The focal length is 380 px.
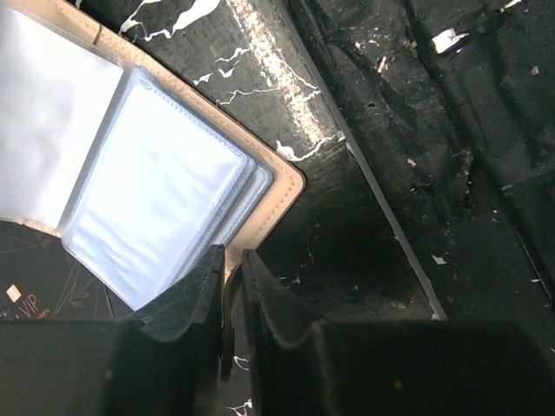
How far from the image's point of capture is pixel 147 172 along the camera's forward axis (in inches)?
5.95

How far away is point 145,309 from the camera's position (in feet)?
0.27

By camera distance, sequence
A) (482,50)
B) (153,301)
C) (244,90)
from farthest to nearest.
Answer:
(244,90), (482,50), (153,301)

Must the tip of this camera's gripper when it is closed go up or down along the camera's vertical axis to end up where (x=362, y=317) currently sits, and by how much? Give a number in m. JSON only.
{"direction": "down", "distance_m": 0.024}

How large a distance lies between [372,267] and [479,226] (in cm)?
3.9

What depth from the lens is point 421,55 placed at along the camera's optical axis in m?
0.13

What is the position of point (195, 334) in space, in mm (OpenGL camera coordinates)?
(-15, -24, -69)

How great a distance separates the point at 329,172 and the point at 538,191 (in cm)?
6.4

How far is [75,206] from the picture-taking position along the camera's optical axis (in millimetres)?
166

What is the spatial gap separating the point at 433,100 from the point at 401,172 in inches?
1.05

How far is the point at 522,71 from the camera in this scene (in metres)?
0.12

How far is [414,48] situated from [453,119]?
0.086ft

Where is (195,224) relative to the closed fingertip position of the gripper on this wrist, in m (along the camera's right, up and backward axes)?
(-0.015, 0.012, -0.004)

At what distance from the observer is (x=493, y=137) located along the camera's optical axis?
0.13 metres

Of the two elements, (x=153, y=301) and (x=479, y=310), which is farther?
(x=479, y=310)

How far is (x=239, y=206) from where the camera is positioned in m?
0.15

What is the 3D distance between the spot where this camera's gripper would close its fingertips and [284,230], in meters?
0.02

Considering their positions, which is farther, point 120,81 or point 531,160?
point 120,81

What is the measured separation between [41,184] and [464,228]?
0.576 feet

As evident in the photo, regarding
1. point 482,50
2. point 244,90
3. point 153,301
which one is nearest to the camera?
point 153,301

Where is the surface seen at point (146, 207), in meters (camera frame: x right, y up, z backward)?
(-0.056, 0.000, -0.156)

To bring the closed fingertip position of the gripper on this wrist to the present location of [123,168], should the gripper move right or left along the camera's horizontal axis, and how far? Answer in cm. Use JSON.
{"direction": "left", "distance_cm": 4.7}

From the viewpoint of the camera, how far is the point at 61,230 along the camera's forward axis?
0.17m

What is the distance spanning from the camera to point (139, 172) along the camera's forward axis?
0.15m

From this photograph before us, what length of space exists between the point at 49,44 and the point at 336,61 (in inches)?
4.31

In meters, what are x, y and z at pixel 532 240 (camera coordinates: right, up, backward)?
(0.083, -0.011, -0.131)

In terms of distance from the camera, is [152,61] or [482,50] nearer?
[482,50]
